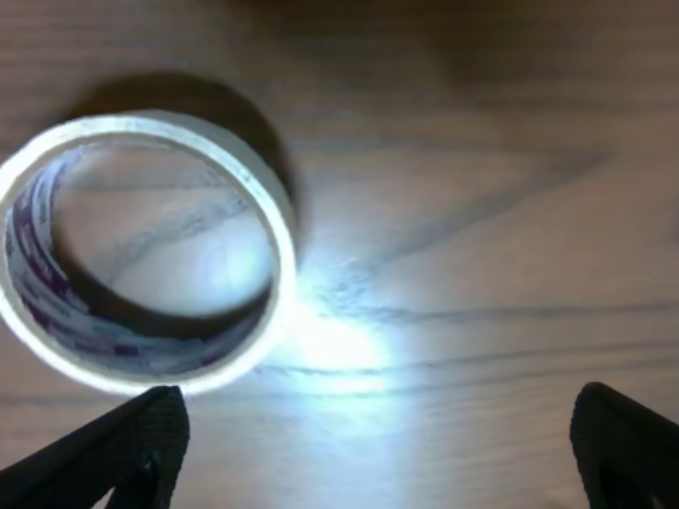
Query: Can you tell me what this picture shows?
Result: It shows a roll of tape lying on a wooden surface, with two dark gripper fingers reaching in from the bottom corners.
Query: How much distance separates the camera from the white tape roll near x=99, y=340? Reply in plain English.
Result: The depth at the white tape roll near x=99, y=340 is 6.6 inches.
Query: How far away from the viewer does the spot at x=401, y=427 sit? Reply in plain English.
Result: In camera coordinates, the spot at x=401, y=427 has a depth of 7.7 inches.
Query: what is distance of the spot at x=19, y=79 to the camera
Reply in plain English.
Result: The z-distance from the camera to the spot at x=19, y=79 is 5.7 inches.
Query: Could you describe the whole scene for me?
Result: A pale roll of tape with purple markings inside its core rests on a brown surface with visible wood grain. A bright patch of light reflects off the surface near the middle, and the black tips of a gripper poke in at the lower left and lower right. The image is a little blurry.
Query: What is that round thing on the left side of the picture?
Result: A roll of tape
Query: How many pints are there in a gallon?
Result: Eight pints
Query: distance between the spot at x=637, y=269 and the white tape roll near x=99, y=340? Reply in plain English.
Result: The segment joining the spot at x=637, y=269 and the white tape roll near x=99, y=340 has a length of 8.0 inches.
